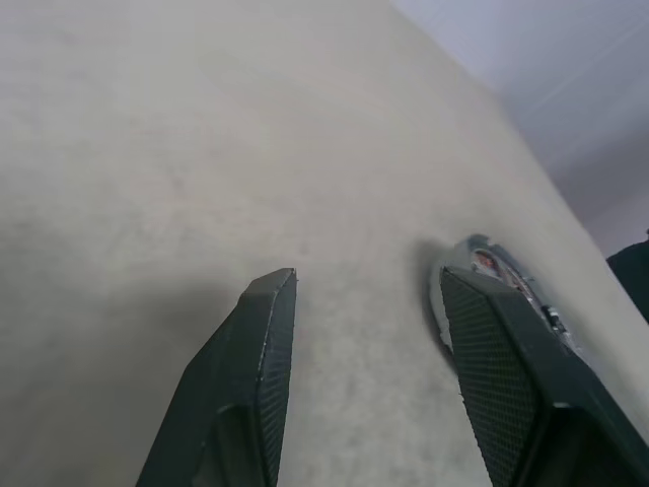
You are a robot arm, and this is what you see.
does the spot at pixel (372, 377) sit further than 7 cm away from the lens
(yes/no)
Yes
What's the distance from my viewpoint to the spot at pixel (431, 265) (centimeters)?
22.2 cm
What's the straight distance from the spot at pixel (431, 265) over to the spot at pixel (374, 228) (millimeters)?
43 mm
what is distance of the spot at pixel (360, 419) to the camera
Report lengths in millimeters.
130 mm
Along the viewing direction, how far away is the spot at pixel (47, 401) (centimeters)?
8.1 cm
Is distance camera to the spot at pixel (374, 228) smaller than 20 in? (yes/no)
Yes
